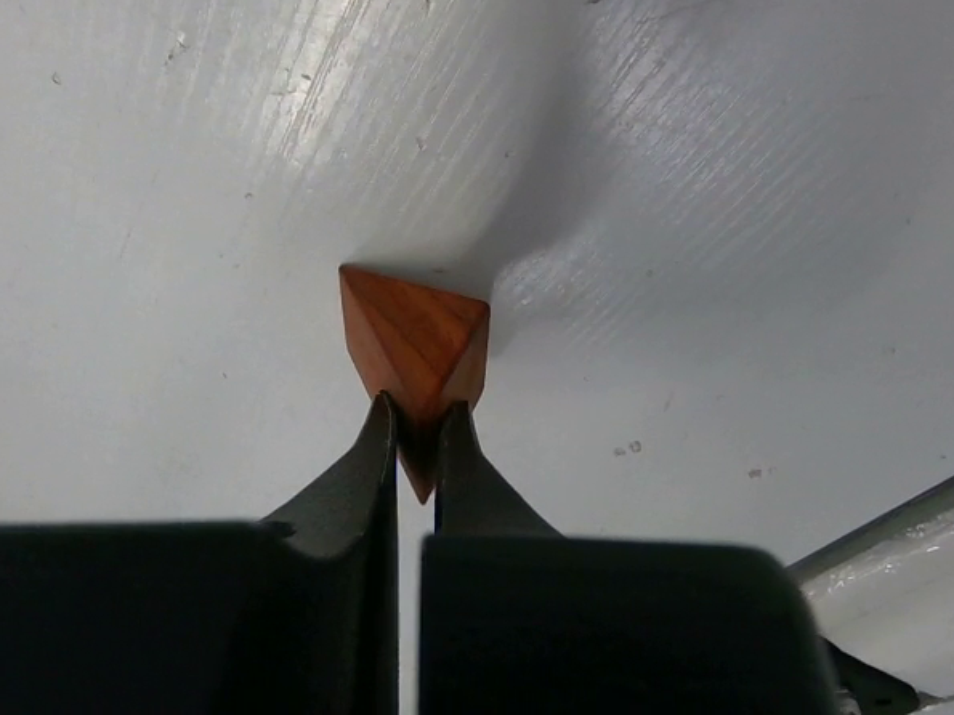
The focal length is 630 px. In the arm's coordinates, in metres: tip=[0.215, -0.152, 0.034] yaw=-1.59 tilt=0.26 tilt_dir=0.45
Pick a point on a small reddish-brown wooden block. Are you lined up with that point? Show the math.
Small reddish-brown wooden block: at (416, 343)
Going straight down, the gripper lands at: (446, 330)
Gap right in the image ≈ -0.003 m
Gap up in the image ≈ 0.015 m, after correcting for the viewing angle (in raw pixels, the point is below the landing spot)
Image right, in the arm's axes = (cos(yaw), sin(yaw)) = (cos(-1.59), sin(-1.59)) = (-0.019, -1.000)
Image up, in the arm's axes = (-sin(yaw), cos(yaw)) = (1.000, -0.019)
Move = gap right × image right + gap up × image up = -0.003 × (-0.019, -1.000) + 0.015 × (1.000, -0.019) = (0.015, 0.003) m
Goal = tip + move = (0.215, -0.152) + (0.015, 0.003) = (0.230, -0.149) m
Distance to move = √(0.015² + 0.003²) = 0.015 m
Lined up (within 0.02 m)? 0.015 < 0.02, so yes
